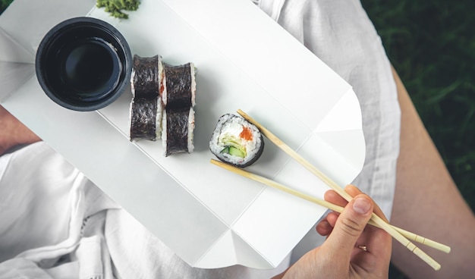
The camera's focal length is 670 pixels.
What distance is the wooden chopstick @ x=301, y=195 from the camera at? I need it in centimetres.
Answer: 51.5 cm or so.
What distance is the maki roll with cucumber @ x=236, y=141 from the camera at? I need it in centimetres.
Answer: 51.2 cm or so.
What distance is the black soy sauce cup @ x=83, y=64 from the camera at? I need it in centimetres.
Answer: 52.4 cm or so.
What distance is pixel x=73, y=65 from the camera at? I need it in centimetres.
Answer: 52.2 cm or so.
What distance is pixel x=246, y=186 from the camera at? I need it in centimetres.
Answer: 52.9 cm or so.
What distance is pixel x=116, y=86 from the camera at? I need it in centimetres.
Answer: 51.5 cm or so.
